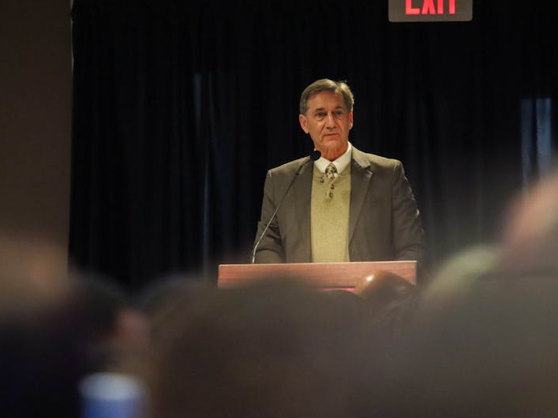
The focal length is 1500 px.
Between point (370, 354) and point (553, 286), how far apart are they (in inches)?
3.8

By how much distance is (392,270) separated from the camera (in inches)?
120

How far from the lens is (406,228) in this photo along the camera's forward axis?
578 cm

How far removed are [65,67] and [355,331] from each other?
866 centimetres

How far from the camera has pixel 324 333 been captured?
73cm

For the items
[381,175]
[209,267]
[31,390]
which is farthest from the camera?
[209,267]

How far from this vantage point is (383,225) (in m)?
5.79

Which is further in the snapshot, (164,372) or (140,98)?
(140,98)

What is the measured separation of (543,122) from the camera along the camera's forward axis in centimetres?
865

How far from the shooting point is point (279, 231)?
5977 mm

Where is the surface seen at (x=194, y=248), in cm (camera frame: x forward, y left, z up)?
(893, 50, -23)

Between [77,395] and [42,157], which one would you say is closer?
[77,395]

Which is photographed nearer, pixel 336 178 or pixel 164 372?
pixel 164 372

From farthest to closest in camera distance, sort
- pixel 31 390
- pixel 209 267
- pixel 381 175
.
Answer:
pixel 209 267, pixel 381 175, pixel 31 390

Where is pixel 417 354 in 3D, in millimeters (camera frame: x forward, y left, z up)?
(716, -66, -70)

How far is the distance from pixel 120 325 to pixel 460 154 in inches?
315

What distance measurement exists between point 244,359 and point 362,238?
16.3ft

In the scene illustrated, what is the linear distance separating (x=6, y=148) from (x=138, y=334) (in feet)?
27.2

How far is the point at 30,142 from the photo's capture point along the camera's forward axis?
29.4ft

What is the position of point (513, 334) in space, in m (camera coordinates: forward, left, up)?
(0.68, -0.11, -0.06)

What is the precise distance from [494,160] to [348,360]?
7971mm

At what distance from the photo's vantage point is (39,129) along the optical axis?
9.10 metres

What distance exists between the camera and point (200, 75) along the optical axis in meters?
9.08
